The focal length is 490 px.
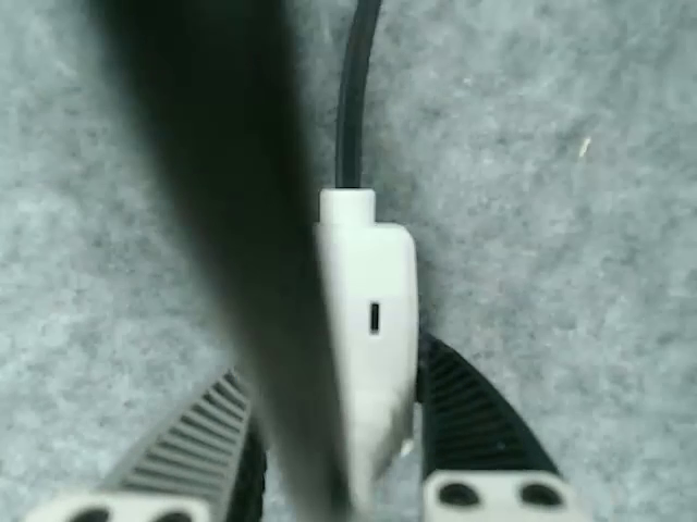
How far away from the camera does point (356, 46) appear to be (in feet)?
0.337

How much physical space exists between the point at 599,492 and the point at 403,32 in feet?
0.425

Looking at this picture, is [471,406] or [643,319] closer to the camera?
[471,406]

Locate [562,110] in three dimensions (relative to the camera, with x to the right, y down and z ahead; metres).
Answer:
(0.047, -0.033, 0.107)

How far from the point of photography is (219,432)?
0.091m

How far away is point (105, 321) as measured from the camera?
0.124 metres

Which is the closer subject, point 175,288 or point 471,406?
point 471,406

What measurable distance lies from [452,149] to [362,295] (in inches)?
1.54

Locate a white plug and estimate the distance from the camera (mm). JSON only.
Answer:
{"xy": [369, 288], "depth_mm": 99}

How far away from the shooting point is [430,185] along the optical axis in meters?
0.112

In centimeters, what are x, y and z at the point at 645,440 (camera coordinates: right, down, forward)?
(7.9, 4.8, 13.0)

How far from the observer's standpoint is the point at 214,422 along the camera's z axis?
3.67 inches

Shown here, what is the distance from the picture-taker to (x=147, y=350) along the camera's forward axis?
0.126 metres

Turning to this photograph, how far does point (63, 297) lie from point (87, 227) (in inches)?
0.78

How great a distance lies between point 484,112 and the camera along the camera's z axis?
4.21 inches

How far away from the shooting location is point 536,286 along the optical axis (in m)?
0.118

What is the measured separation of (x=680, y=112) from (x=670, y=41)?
0.015 metres

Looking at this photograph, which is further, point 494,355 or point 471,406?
point 494,355
